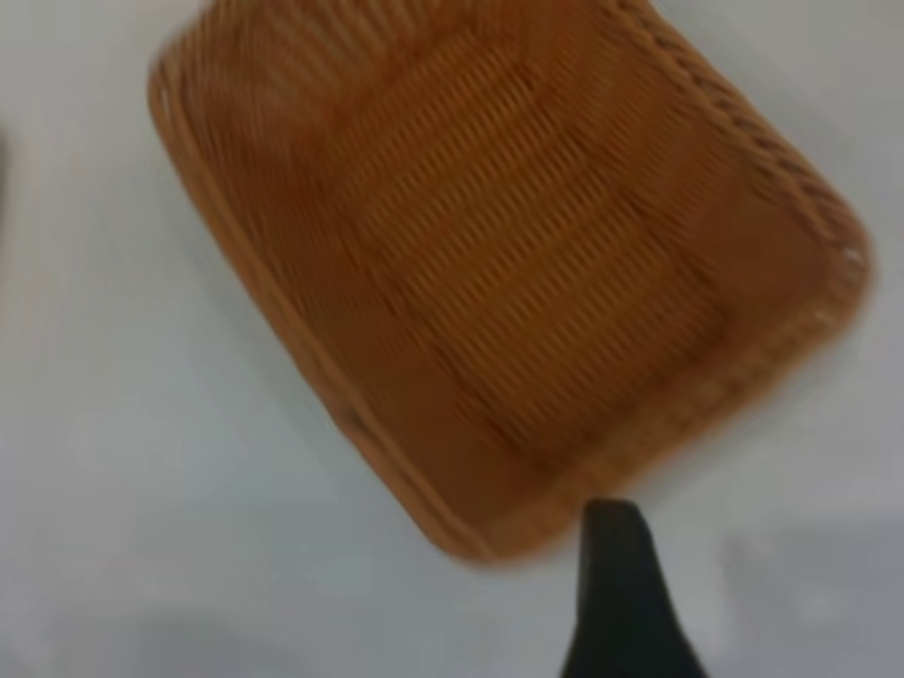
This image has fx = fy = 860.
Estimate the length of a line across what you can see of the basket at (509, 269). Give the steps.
Real size: about 20.5 cm
Opposite edges: (282, 344), (695, 50)
Apparent size = sqrt((695 - 282)^2 + (344 - 50)^2) = 507 px
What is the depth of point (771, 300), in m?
0.364
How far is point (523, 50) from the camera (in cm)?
45.0
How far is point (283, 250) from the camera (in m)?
0.402
